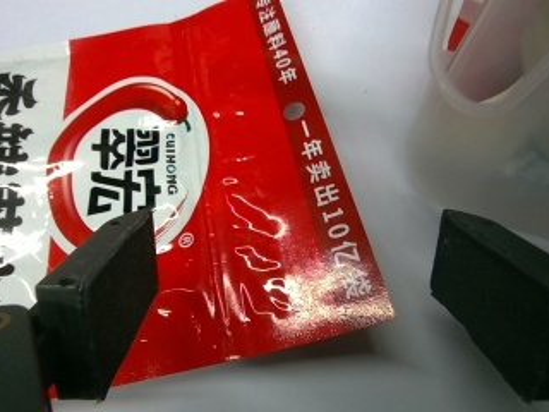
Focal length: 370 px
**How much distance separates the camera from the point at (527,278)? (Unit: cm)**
~7 centimeters

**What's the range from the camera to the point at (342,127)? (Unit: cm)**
~15 centimeters

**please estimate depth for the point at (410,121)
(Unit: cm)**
~15 centimeters

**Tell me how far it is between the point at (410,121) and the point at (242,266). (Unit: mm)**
~91 millimeters

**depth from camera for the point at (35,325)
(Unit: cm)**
~6 centimeters

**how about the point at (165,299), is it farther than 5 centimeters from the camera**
yes

